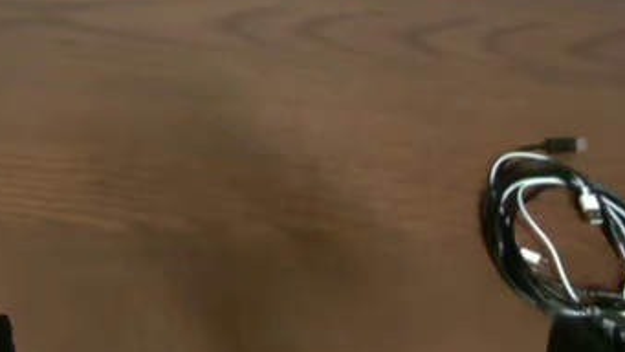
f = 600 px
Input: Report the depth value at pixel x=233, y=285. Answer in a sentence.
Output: The distance between the camera and pixel x=233, y=285 comes out to 49.6 cm.
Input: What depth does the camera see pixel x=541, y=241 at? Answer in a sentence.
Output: The depth of pixel x=541, y=241 is 54.7 cm.
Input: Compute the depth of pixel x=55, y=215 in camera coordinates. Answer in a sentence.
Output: The camera sees pixel x=55, y=215 at a depth of 50.9 cm.
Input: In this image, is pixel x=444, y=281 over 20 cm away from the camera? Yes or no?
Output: yes
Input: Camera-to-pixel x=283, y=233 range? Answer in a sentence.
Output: From where the picture was taken, pixel x=283, y=233 is about 52.4 cm away.
